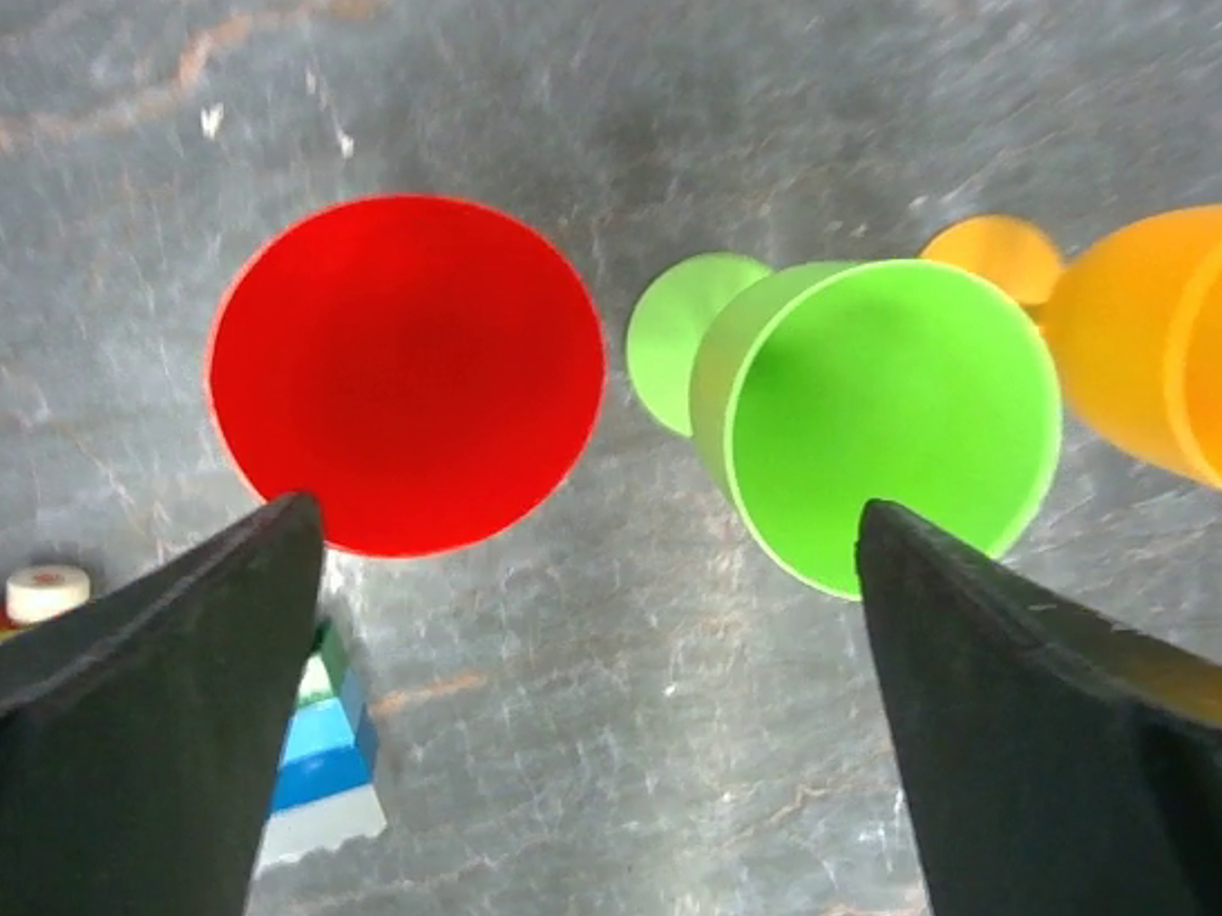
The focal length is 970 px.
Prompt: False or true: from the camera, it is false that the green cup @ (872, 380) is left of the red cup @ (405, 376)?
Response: true

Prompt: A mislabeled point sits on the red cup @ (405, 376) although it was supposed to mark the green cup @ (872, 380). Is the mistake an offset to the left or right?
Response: left

